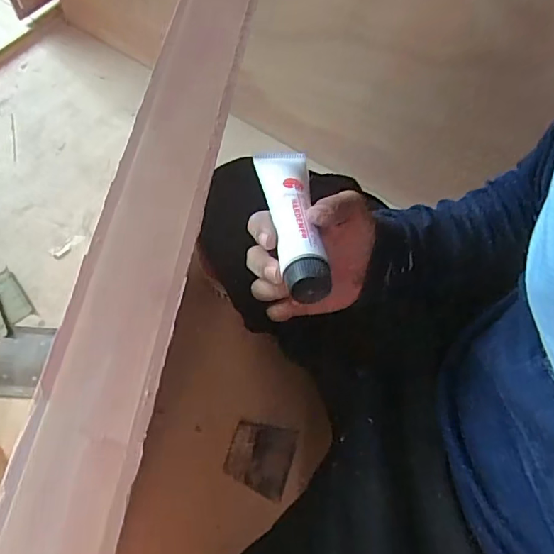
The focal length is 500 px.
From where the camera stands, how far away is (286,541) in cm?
42.9

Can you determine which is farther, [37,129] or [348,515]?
[37,129]

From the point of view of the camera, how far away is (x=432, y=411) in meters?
0.439

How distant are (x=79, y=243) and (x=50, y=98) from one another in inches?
15.33

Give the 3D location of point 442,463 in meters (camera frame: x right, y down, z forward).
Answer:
(0.142, 0.159, 0.431)

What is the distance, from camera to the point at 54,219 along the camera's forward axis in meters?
0.999

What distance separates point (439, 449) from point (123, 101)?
998mm

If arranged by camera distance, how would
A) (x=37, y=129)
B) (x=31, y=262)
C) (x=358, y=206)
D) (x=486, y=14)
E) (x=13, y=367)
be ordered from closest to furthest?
(x=358, y=206) → (x=486, y=14) → (x=13, y=367) → (x=31, y=262) → (x=37, y=129)

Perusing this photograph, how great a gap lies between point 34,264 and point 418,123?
2.463ft

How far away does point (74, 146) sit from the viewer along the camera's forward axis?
3.543ft

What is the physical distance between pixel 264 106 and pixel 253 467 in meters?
0.657

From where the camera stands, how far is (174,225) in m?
0.400

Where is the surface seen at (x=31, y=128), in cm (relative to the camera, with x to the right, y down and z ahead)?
(-53.8, -32.5, 109.6)

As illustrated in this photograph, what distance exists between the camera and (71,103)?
1.097m

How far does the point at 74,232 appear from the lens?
99.2 centimetres

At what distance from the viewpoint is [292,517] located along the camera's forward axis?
43.7 centimetres

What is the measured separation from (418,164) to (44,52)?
881mm

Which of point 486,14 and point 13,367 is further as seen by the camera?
point 13,367

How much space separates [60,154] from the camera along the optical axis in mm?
1070

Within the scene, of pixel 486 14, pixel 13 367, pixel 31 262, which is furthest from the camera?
pixel 31 262

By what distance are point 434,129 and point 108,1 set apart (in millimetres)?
725

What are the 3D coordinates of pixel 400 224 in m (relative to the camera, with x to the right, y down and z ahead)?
(0.111, -0.047, 0.453)

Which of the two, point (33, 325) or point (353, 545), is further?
point (33, 325)
